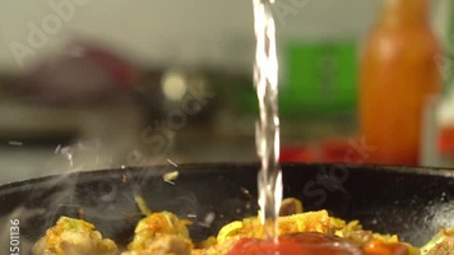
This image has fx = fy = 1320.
Please report the distance between the lens and the green item in background seen at (x=316, y=79).
[A] 2335mm
[B] 1382mm
-> B
Please report the distance between the lens and the spot at pixel (x=221, y=181).
[A] 4288mm
[B] 1208mm
[C] 641mm
[D] 2276mm
-> C
Please report the distance between the lens and the spot at pixel (x=408, y=185).
[A] 325mm
[B] 640mm
-> B
Please report the distance between the lens and the spot at pixel (x=241, y=149).
[A] 4011mm
[B] 7123mm
[C] 2259mm
[D] 1272mm
-> D
Please report the distance between the lens and the spot at pixel (x=426, y=230).
[A] 139mm
[B] 637mm
[C] 65mm
[D] 297mm
-> B
